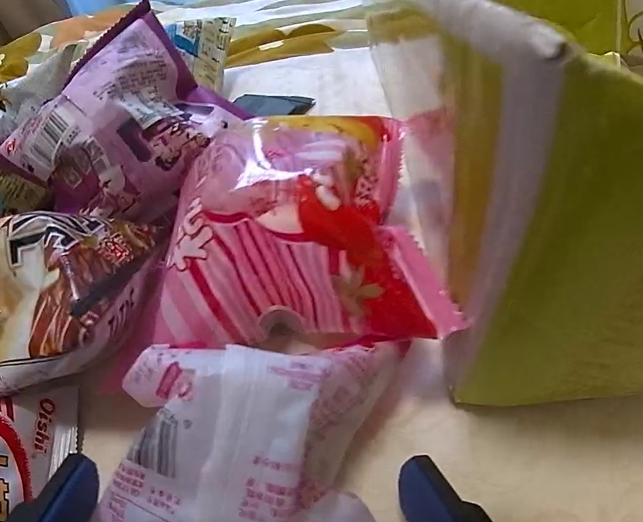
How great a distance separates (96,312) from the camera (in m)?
0.126

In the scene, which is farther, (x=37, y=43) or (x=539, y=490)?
(x=37, y=43)

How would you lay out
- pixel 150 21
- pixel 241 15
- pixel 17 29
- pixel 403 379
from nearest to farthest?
pixel 403 379 → pixel 150 21 → pixel 241 15 → pixel 17 29

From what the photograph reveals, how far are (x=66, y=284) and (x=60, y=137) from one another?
0.320 ft

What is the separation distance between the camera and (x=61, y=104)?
0.563 feet

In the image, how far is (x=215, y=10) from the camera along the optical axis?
931 mm

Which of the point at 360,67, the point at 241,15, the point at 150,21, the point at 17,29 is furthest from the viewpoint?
the point at 17,29

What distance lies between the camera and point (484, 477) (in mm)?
134

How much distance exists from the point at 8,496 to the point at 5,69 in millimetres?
1271

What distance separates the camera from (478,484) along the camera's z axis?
0.132m

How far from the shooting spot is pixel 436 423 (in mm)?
148

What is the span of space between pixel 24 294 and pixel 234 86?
9.07 inches

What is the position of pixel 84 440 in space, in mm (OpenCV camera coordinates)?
(-100, 74, 142)

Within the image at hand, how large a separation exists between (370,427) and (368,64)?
10.76 inches

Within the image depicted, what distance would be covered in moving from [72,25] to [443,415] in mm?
1400

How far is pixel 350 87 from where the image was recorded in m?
0.283

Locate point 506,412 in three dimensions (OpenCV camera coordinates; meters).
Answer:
(0.079, 0.057, 0.149)

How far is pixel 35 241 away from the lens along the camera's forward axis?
0.124 m

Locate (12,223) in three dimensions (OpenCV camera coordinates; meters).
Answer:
(-0.114, -0.021, 0.124)

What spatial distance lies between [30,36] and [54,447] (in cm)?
135.3

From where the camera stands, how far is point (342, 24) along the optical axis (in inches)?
30.07

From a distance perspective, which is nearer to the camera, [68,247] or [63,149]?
[68,247]
